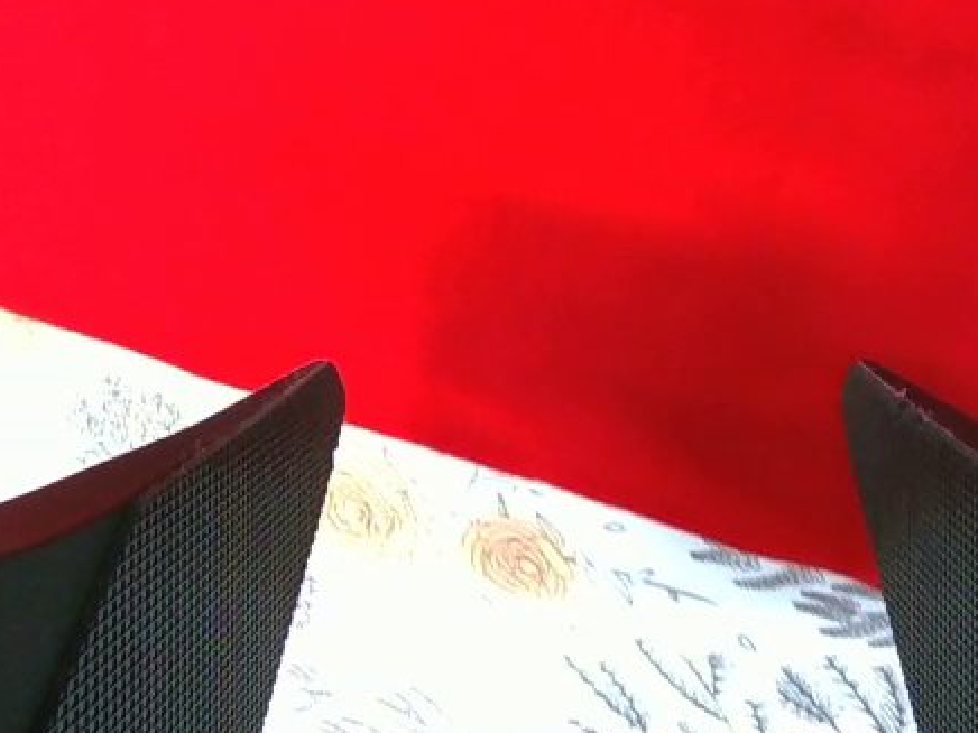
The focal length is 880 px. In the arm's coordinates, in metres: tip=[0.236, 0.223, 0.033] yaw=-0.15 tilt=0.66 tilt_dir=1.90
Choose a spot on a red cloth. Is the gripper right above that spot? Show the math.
Red cloth: at (588, 81)
Spot straight below the gripper: (628, 339)
Gap right in the picture ≈ -0.007 m
Gap up in the picture ≈ 0.048 m
Picture right, in the arm's axes = (cos(yaw), sin(yaw)) = (cos(-0.15), sin(-0.15)) = (0.989, -0.149)
Picture up, in the arm's axes = (-sin(yaw), cos(yaw)) = (0.149, 0.989)
Move = gap right × picture right + gap up × picture up = -0.007 × (0.989, -0.149) + 0.048 × (0.149, 0.989) = (0.000, 0.049) m
Goal = tip + move = (0.236, 0.223) + (0.000, 0.049) = (0.236, 0.272) m
Length of the move = √(0.000² + 0.049²) = 0.049 m
Lined up (within 0.02 m)? 0.049 ≥ 0.02, so no
